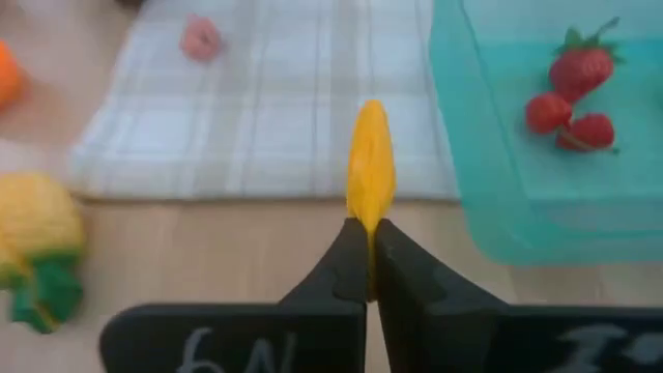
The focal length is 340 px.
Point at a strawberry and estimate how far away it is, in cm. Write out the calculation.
Pixel: (583, 66)
Edge pixels: (567, 34), (609, 77)
Apparent span = √((609 - 567)² + (77 - 34)²) = 60 px
True span ≈ 3.7 cm
Distance from the camera = focal length · true span / apparent span = 340 · 3.7 / 60 = 21.0 cm
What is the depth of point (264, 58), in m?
0.246
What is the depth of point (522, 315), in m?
0.034
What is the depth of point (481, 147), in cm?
16.2
